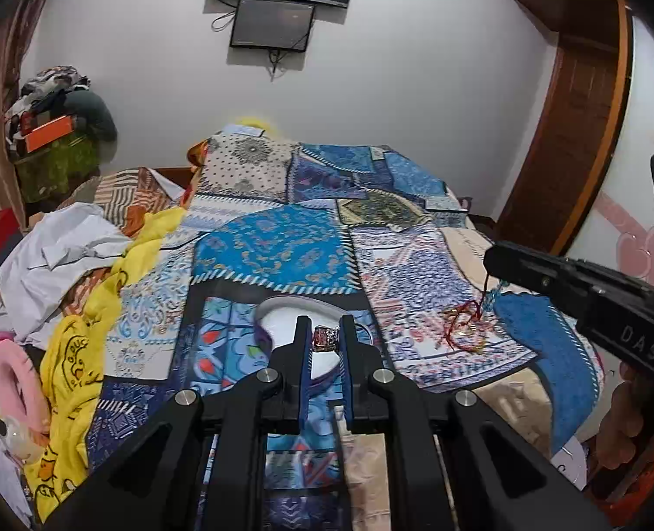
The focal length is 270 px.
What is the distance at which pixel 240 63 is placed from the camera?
3.460ft

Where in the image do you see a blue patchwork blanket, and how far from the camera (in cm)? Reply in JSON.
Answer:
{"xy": [282, 246], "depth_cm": 37.7}

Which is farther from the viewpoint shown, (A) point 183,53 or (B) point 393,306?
(A) point 183,53

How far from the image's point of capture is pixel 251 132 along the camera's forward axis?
0.69 metres

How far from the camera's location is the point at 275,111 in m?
1.29

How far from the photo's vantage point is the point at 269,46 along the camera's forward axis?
0.98 meters

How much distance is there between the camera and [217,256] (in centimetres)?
31.7

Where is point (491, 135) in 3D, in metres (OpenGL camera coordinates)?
(1.252, 0.972, -1.575)

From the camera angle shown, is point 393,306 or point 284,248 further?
point 284,248

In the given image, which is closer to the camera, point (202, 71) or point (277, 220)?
point (277, 220)

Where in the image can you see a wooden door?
(565,128)

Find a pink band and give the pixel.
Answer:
[8,376]

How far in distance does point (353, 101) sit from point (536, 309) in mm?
1432

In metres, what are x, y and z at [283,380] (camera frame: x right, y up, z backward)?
(-0.014, -0.037, -0.081)

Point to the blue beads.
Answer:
[495, 291]

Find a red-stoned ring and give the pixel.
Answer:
(324, 338)

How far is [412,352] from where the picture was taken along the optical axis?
0.24 metres

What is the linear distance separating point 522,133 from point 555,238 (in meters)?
0.95

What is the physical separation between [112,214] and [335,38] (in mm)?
1348

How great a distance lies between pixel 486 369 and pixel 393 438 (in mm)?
214

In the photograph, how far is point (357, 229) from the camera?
0.44 meters

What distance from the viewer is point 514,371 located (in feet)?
0.67
